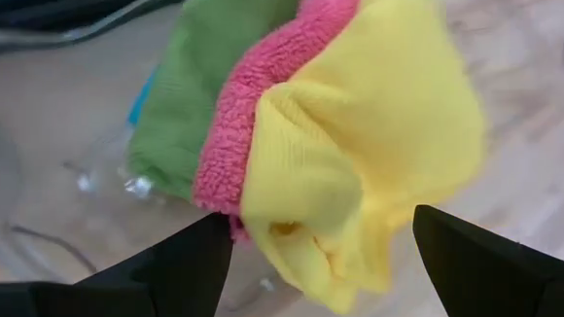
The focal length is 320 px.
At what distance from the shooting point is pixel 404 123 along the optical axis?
119 mm

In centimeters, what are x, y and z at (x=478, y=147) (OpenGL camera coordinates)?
(8.6, 0.5, -13.4)

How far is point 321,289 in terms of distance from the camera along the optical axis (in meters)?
0.122

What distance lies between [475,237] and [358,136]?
52mm

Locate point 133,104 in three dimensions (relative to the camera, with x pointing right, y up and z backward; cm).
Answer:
(-9.1, 3.3, -19.7)

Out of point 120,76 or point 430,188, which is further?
point 120,76

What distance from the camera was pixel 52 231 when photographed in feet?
0.569

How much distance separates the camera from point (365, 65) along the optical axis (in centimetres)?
10.9

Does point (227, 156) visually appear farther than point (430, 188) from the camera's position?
No

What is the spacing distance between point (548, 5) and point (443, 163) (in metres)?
0.386

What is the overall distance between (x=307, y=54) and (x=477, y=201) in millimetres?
247

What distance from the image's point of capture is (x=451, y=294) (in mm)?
82

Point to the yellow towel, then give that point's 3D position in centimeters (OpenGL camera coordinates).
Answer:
[370, 133], at (3.2, 0.9, -11.5)

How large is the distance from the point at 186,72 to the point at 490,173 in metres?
0.283

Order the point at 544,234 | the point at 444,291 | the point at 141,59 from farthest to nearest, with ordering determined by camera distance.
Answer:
the point at 544,234, the point at 141,59, the point at 444,291

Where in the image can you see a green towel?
(190, 94)

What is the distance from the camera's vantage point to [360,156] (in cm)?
11.8

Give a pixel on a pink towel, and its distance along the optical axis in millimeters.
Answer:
[236,106], 105 millimeters

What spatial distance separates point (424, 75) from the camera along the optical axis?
0.118 m

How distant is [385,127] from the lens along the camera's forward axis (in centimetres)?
11.6
